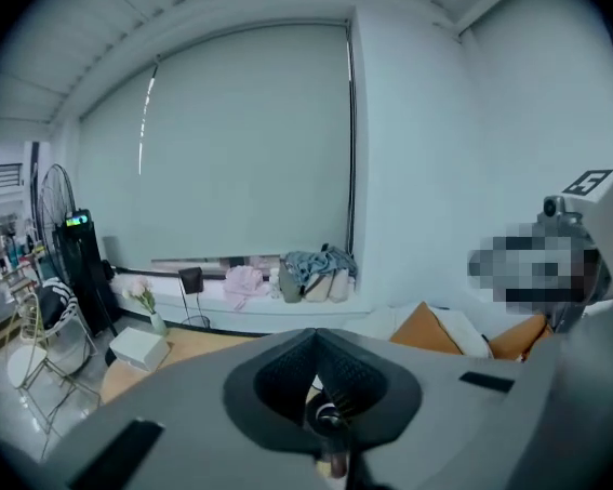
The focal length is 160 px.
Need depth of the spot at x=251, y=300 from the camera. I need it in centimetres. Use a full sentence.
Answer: Measured from the camera, the spot at x=251, y=300 is 104.0 centimeters away.
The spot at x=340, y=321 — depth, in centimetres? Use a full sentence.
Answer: The spot at x=340, y=321 has a depth from the camera of 105.6 centimeters.
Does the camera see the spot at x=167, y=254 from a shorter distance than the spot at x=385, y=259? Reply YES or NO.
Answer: NO
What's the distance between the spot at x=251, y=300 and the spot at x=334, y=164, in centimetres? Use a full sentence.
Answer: As the crow flies, the spot at x=251, y=300 to the spot at x=334, y=164 is 107.7 centimeters.
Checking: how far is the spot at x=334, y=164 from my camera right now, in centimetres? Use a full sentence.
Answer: From the viewpoint of this photo, the spot at x=334, y=164 is 104.8 centimeters away.
